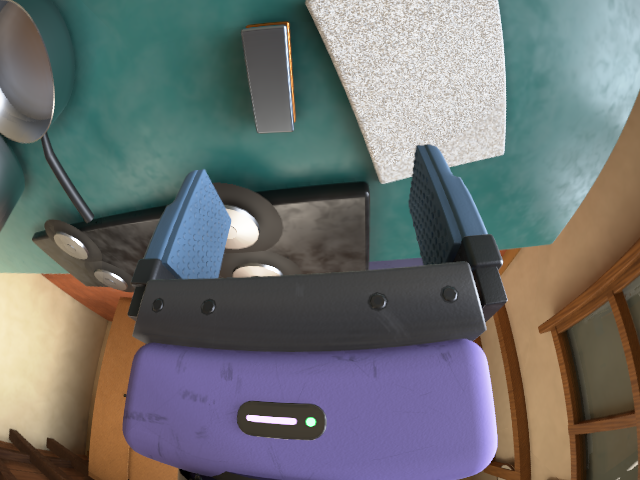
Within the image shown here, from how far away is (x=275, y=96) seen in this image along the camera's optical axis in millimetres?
293

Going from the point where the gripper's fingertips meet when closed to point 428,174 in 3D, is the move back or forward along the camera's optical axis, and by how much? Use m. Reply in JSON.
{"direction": "back", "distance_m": 0.032}

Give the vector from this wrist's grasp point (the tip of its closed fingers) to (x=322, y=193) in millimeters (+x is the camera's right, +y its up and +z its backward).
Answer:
(8, 47, -305)

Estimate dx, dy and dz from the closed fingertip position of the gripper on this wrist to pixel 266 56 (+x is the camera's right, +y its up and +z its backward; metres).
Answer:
(-0.054, 0.172, -0.123)

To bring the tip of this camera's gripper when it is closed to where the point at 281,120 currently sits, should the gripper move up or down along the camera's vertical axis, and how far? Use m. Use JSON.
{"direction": "up", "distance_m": 0.122}

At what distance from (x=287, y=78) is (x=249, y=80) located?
1.73 inches

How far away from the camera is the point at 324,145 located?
1.281 feet

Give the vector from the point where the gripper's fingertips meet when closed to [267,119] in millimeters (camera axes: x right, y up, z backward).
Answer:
(-61, 123, -189)

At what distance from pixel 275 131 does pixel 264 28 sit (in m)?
0.134

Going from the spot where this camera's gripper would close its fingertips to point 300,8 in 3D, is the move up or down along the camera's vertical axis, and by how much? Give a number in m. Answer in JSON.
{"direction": "up", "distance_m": 0.229}

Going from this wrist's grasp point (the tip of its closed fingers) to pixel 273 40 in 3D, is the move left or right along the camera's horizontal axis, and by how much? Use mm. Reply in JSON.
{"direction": "left", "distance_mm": 45}

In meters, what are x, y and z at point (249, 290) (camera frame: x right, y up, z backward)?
(-0.018, -0.013, -0.069)

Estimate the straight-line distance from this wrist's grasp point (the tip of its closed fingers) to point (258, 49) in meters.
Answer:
0.221

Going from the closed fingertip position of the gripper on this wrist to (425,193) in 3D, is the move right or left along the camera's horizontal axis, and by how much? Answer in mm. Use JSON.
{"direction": "right", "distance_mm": 46}

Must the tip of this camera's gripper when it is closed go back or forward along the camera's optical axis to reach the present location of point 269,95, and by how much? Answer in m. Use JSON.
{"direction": "forward", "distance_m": 0.163}

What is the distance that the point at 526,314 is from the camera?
6.266 ft

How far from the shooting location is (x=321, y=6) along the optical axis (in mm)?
222

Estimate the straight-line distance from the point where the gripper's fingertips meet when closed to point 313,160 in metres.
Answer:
0.300

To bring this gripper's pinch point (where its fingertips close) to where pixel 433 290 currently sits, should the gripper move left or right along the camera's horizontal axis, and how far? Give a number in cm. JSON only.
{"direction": "right", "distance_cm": 3.1}

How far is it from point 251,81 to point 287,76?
4.2cm
